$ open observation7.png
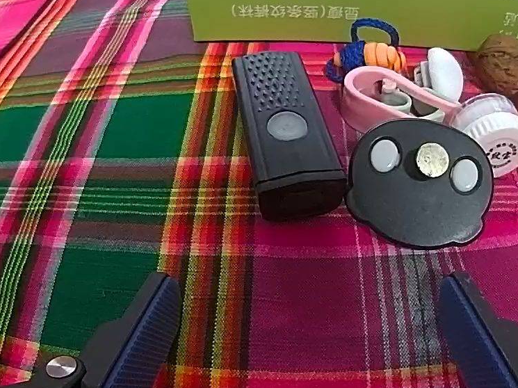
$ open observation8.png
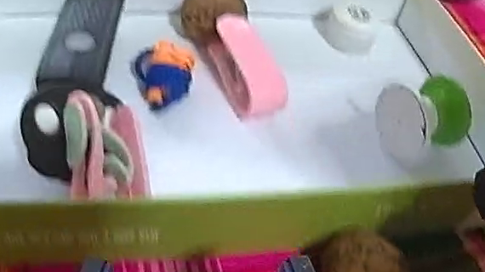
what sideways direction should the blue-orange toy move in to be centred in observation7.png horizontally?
left
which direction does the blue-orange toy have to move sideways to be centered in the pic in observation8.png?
right
